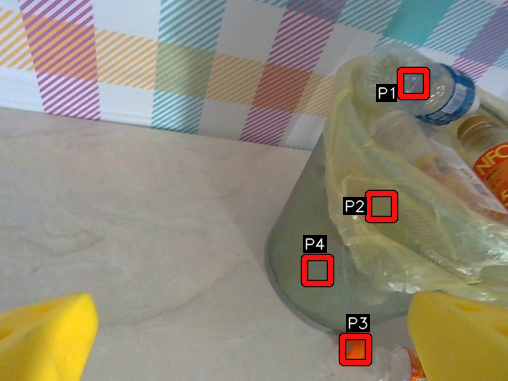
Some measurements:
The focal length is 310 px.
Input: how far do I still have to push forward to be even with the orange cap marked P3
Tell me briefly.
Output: Looks like 199 mm.
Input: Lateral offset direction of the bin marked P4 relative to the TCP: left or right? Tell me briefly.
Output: Going by the photo, right.
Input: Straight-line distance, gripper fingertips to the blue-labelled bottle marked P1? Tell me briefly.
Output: My estimate: 311 mm.
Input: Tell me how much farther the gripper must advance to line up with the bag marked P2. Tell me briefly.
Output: Still 144 mm.
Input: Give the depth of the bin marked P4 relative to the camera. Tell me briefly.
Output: About 352 mm from the camera.
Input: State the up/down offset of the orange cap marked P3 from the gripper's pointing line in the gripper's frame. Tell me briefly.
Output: Target offset 284 mm down.
